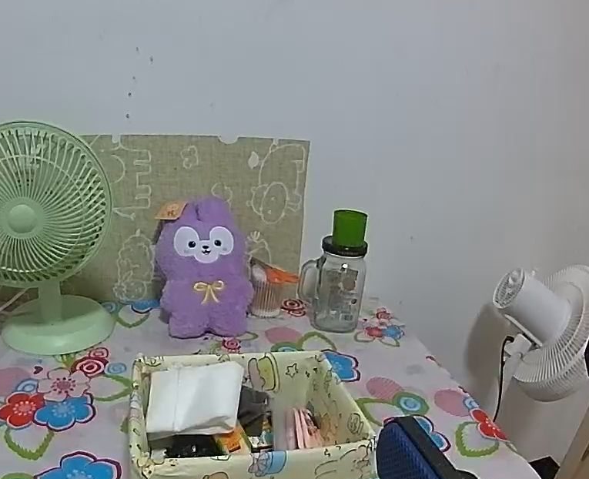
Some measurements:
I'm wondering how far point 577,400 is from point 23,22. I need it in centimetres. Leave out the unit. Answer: 174.0
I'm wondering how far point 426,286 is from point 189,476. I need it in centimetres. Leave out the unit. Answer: 74.3
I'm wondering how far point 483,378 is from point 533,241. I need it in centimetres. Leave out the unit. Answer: 35.2
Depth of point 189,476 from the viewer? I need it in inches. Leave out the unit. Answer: 11.9
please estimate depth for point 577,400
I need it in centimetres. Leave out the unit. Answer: 129.2
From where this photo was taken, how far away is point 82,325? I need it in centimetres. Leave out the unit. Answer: 63.2
